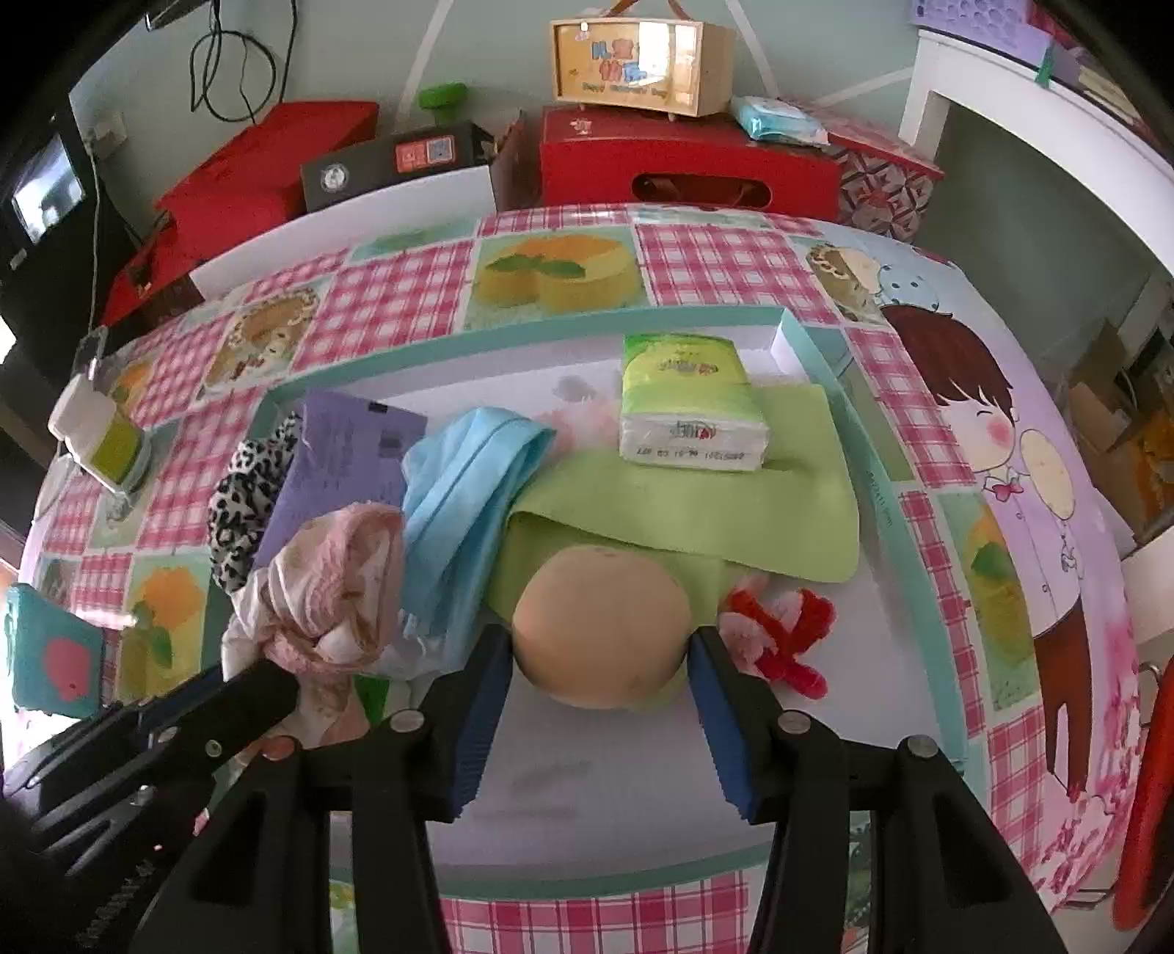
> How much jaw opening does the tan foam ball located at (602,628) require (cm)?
Roughly 4.8 cm.
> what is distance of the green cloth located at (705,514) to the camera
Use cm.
It's roughly 14.6 cm from the lens.
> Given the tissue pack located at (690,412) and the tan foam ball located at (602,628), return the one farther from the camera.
The tissue pack is farther.
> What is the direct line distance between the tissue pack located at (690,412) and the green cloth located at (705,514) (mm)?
Roughly 34 mm in a straight line.
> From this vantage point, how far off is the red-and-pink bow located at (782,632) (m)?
Looks like 0.132 m.
